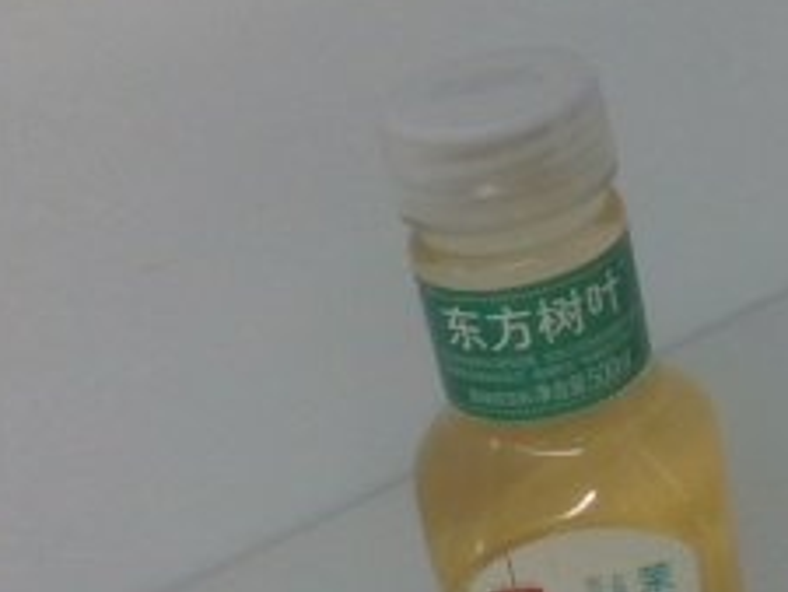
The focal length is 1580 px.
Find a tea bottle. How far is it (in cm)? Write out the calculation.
Location: (579, 555)
Edge pixels: (426, 543), (727, 495)
Apparent size = √((727 − 426)² + (543 − 495)²) = 305 px
True size ≈ 5.7 cm
Distance from the camera = focal length × true size ÷ apparent size = 1580 × 5.7 ÷ 305 = 29.5 cm
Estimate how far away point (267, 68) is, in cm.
48.2
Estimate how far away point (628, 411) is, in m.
0.288
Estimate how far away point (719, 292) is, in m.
0.610
